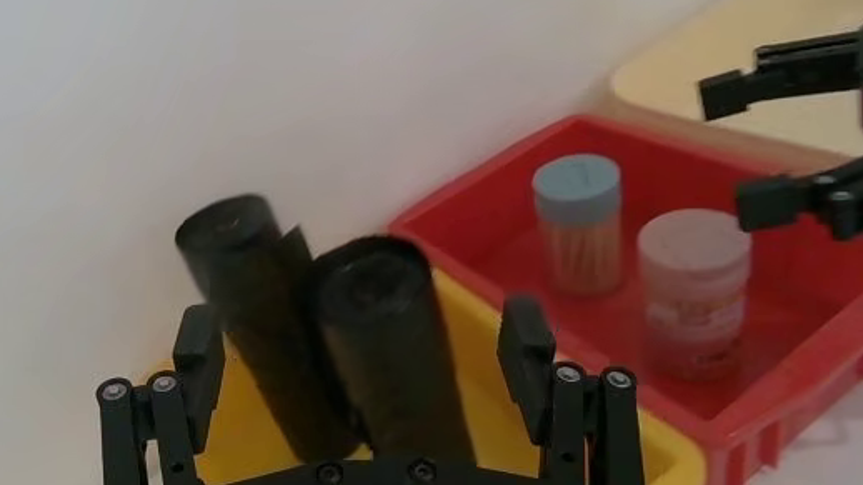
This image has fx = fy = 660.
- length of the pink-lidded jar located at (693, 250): 9.0cm.
